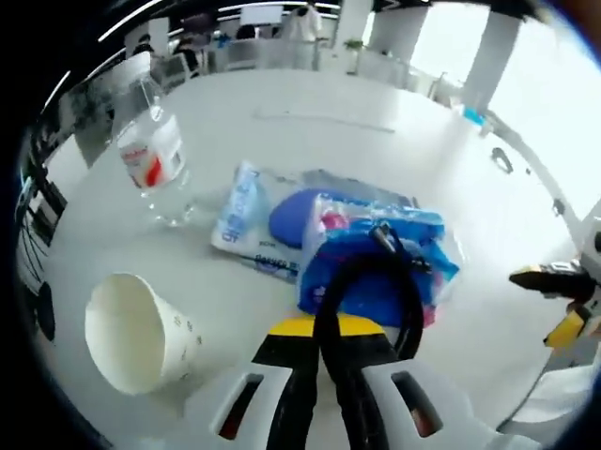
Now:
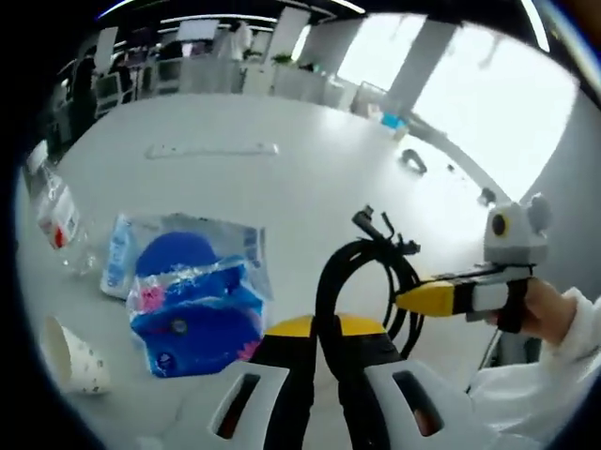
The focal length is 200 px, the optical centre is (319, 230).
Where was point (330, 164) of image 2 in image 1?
[441, 150]
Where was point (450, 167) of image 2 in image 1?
[527, 171]
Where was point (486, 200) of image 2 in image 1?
[557, 211]
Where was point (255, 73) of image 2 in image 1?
[329, 58]
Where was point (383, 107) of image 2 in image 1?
[463, 100]
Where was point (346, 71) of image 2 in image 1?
[418, 61]
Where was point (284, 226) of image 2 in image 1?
[422, 201]
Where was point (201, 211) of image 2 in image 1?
[340, 173]
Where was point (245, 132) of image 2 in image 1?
[356, 107]
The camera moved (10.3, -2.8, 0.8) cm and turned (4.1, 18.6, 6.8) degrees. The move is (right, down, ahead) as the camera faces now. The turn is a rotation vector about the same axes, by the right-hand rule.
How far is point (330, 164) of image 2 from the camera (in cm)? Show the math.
Same point in image 1: (441, 150)
Lens distortion: too large to triangulate
Estimated depth ≈ 45.4 cm
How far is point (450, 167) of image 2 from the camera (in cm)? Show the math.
Same point in image 1: (527, 171)
Lens distortion: too large to triangulate
Estimated depth ≈ 106.9 cm
